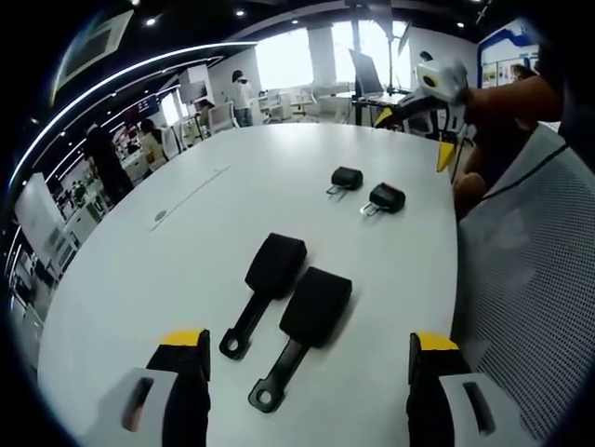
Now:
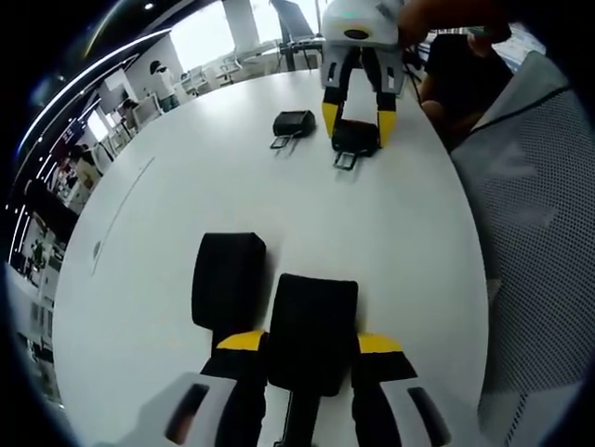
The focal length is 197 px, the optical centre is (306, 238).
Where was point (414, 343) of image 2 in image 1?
[382, 340]
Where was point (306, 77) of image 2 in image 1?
[366, 135]
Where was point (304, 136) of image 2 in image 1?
[352, 189]
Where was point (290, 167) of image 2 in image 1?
[335, 209]
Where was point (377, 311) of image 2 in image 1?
[363, 311]
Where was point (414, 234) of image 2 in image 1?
[404, 272]
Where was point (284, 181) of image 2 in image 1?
[329, 217]
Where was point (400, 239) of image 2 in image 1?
[393, 273]
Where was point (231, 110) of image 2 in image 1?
[301, 149]
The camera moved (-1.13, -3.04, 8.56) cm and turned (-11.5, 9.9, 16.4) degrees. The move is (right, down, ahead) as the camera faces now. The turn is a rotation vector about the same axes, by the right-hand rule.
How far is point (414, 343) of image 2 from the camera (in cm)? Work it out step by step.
Same point in image 1: (382, 340)
Lens distortion: too large to triangulate
Depth ≈ 11.2 cm
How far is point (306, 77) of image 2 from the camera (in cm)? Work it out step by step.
Same point in image 1: (366, 135)
Lens distortion: too large to triangulate
Depth ≈ 39.9 cm
